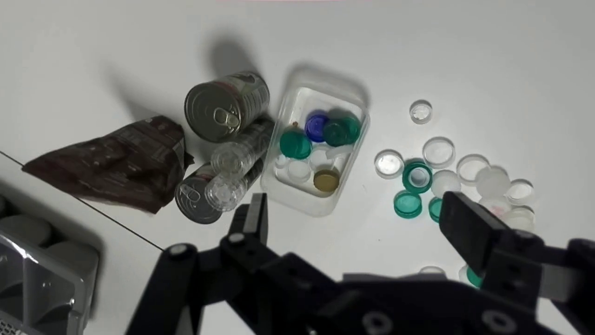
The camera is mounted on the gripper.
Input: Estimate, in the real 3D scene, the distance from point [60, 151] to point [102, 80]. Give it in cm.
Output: Best guess: 18.2 centimetres.
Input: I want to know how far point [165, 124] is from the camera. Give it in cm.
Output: Approximately 51.8 centimetres.
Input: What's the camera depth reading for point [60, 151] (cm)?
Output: The depth is 40.3 centimetres.
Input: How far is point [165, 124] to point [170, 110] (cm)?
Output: The distance is about 2.5 centimetres.
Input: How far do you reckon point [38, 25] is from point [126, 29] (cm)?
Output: Looks like 17.1 centimetres.
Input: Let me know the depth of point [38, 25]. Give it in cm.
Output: It's about 52.3 centimetres away.
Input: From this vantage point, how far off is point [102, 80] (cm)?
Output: Approximately 53.2 centimetres.
